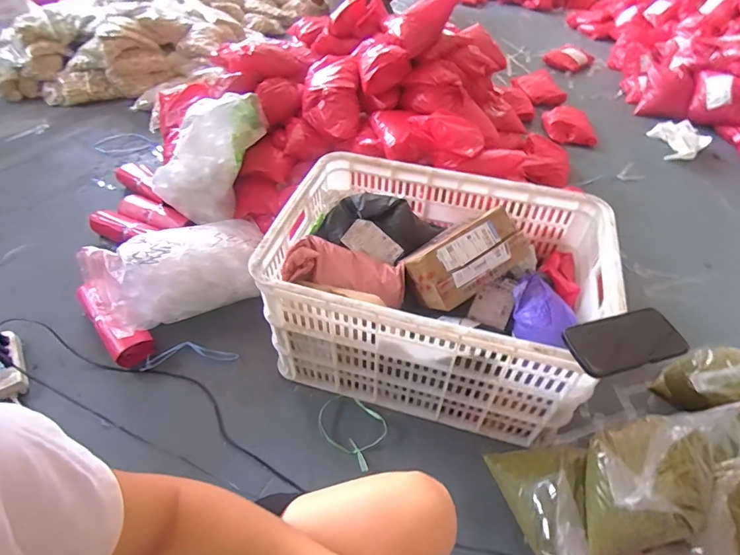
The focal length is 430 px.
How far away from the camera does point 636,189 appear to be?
142.0cm

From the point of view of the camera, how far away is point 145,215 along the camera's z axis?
3.861 feet

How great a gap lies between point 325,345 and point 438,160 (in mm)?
578

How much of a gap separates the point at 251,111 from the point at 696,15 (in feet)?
6.825

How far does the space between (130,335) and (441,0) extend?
1.107 meters

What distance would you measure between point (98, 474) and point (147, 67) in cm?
163.3

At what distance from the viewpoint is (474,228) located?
31.75 inches

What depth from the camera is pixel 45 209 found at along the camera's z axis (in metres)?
1.170

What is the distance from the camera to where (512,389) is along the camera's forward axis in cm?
73.4

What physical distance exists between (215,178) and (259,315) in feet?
1.279

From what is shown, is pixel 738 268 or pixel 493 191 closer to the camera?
pixel 493 191

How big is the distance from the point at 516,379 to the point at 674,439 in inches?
9.96

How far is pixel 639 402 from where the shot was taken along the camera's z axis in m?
0.928

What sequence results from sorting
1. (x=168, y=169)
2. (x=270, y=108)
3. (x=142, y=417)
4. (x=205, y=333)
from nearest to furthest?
1. (x=142, y=417)
2. (x=205, y=333)
3. (x=168, y=169)
4. (x=270, y=108)

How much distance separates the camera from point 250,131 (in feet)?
3.596

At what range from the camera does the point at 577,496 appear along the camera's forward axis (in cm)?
70.3

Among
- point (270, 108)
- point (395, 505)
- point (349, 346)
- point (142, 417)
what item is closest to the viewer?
point (395, 505)

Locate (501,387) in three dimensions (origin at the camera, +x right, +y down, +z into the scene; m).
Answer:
(0.224, 0.187, 0.734)

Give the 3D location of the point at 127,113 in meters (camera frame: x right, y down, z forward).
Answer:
(-0.850, -0.574, 1.517)

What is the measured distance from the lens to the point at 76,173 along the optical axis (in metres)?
1.300

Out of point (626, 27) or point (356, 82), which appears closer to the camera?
point (356, 82)

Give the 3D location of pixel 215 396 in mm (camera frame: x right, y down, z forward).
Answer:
(-322, 249, 901)

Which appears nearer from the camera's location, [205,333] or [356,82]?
[205,333]
